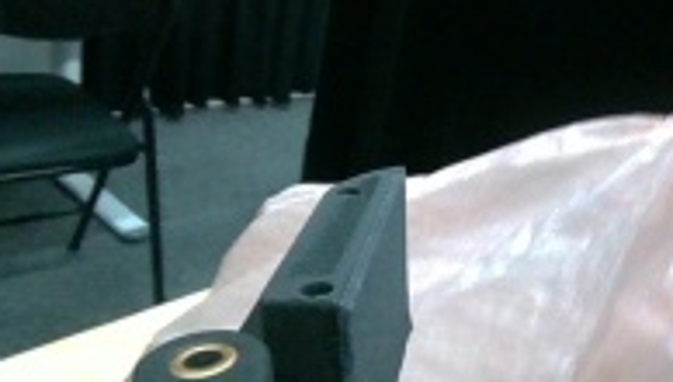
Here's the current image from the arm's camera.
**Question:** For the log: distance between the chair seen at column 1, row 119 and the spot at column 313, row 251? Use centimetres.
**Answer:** 148.3 cm

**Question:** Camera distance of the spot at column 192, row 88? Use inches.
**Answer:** 106.1 in

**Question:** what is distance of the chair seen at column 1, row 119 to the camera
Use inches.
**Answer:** 57.2 in

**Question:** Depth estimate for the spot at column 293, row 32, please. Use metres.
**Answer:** 2.877 m

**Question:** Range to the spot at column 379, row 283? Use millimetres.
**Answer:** 89 mm

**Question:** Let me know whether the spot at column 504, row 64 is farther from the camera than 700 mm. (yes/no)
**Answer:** yes

